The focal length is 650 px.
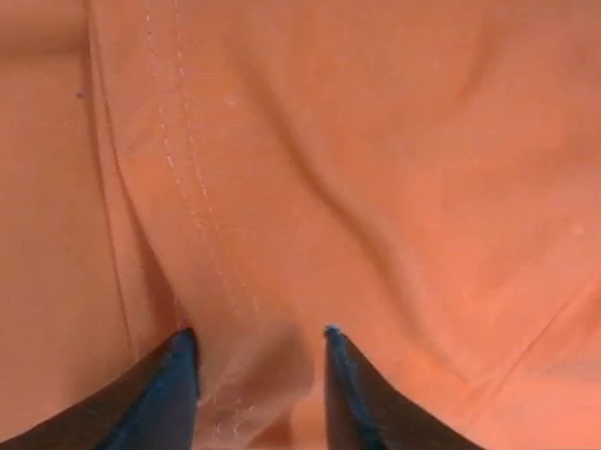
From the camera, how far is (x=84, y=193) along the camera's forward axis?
148 millimetres

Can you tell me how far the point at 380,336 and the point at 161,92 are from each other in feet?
0.28

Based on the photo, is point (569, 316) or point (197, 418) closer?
point (197, 418)

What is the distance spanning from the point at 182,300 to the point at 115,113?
1.91 inches

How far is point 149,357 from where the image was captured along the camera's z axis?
0.12m

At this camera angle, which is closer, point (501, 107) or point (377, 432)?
point (377, 432)

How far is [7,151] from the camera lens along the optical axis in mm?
141

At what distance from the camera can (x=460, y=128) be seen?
0.542ft

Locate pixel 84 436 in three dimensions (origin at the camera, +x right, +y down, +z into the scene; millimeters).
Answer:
(-29, 28, 84)

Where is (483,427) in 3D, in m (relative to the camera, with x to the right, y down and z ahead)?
(0.057, 0.064, 0.199)

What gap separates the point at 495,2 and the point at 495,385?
11.0cm

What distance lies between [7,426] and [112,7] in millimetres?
103

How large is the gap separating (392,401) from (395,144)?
0.259 feet

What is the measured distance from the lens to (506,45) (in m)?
0.16

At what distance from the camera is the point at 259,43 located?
14.6 centimetres

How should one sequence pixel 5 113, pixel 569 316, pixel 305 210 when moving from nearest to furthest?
pixel 5 113, pixel 305 210, pixel 569 316

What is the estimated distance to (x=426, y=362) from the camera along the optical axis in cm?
18.3

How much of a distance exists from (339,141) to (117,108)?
53 mm

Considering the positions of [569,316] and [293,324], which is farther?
[569,316]

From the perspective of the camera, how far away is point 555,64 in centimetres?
16.6

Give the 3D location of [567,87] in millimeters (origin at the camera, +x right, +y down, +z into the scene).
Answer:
(68, -35, 168)

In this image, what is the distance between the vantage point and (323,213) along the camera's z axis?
16.3 cm

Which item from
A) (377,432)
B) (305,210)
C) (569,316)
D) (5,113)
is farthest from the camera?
(569,316)
